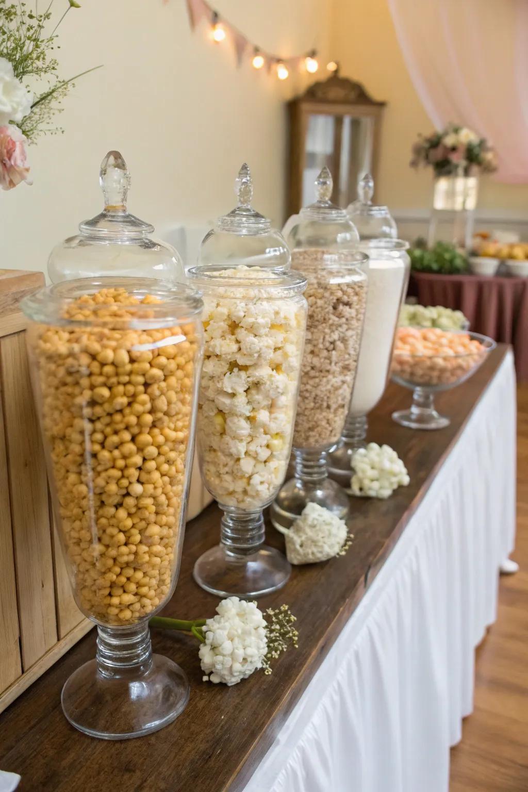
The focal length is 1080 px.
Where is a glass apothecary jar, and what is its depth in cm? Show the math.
Position in the image: (119, 477)
Endpoints: (112, 278), (125, 737)
Apparent size = sqrt((125 - 112)**2 + (737 - 278)**2) = 459 px
True size ~ 36.0 cm
Depth = focal length * true size / apparent size = 1080 * 36.0 / 459 = 84.7 cm
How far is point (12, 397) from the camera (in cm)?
88.5
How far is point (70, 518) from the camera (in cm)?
86.3
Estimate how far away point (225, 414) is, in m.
0.985
